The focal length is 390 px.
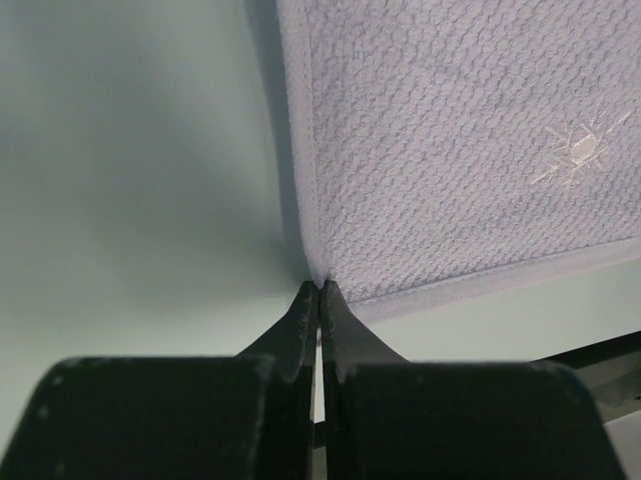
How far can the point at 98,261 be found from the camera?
0.111 metres

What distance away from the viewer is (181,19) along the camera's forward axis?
0.278 feet

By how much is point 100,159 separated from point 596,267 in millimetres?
229

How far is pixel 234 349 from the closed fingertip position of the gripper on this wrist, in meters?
0.040

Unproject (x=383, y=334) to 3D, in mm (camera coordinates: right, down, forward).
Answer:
(26, 40, 171)

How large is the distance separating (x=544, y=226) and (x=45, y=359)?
0.637 feet

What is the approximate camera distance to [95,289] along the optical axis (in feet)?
0.380

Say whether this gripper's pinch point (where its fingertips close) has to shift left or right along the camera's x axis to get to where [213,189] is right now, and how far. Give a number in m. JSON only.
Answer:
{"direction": "left", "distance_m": 0.029}

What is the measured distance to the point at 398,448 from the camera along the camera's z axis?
0.030 metres

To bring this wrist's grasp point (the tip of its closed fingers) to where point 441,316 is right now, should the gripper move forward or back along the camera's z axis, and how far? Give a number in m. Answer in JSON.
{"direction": "forward", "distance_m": 0.030}

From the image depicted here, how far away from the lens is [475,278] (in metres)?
0.170

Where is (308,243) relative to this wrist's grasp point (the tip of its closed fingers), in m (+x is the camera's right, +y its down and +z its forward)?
(-0.003, -0.018, -0.018)

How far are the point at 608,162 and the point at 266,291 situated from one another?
0.147 m

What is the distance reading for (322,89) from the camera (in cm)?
10.5

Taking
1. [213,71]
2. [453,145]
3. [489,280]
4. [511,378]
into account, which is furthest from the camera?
[489,280]

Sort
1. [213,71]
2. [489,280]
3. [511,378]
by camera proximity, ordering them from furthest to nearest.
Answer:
[489,280], [213,71], [511,378]

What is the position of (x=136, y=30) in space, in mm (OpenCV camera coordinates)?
(-40, -46, 83)

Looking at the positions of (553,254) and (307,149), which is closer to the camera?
(307,149)

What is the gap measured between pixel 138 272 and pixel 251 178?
0.045m

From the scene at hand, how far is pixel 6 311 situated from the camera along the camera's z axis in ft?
0.362

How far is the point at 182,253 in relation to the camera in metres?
0.118

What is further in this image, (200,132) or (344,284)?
(344,284)

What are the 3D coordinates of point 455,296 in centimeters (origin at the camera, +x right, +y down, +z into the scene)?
(5.8, 2.4, 17.3)

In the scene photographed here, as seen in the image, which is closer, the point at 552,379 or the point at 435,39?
the point at 552,379

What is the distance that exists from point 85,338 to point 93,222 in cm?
4.4

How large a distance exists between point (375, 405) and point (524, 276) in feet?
0.579

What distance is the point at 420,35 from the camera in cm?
10.5
